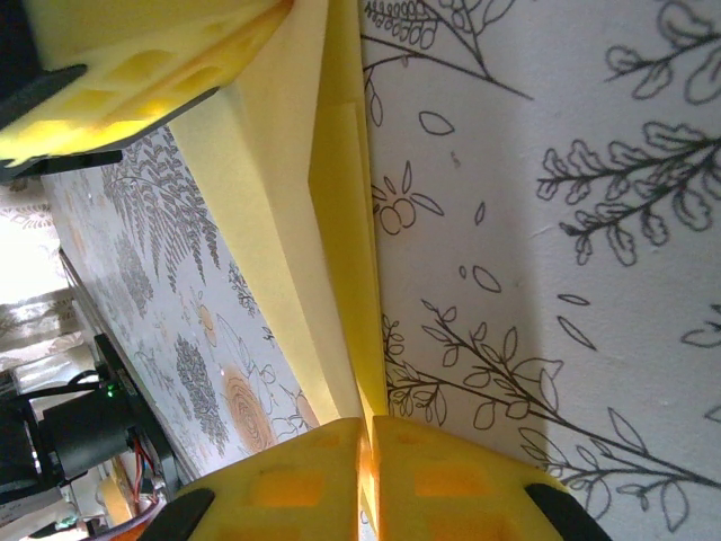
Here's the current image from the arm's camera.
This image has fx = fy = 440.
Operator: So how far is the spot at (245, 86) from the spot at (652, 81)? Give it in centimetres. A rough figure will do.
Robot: 8
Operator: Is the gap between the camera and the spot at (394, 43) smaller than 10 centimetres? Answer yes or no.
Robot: yes
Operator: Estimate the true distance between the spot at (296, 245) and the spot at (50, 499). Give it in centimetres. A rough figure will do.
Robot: 38
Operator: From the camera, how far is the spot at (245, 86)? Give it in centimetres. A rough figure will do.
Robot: 9
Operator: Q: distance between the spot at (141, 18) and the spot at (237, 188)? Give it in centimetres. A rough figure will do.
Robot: 6
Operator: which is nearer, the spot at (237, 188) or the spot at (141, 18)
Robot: spot at (141, 18)
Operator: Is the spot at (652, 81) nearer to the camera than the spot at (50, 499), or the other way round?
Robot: spot at (652, 81)
